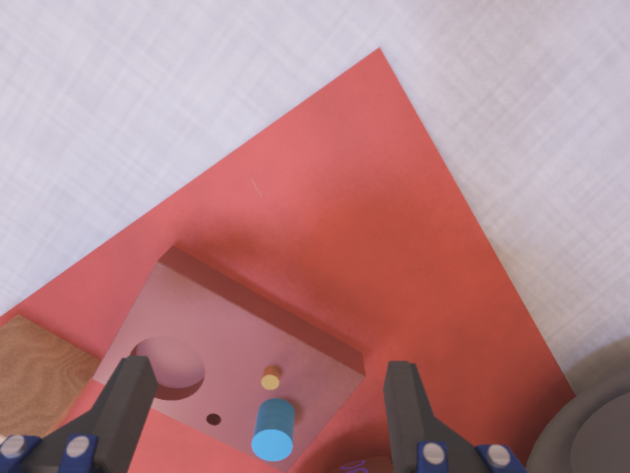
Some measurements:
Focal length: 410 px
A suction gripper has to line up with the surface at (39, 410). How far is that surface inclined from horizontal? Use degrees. 90
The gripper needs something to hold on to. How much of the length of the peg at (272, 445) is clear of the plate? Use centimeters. 2.0
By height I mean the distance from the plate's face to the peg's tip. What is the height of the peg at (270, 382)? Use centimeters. 0.7
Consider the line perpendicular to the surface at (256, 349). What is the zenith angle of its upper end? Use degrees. 0
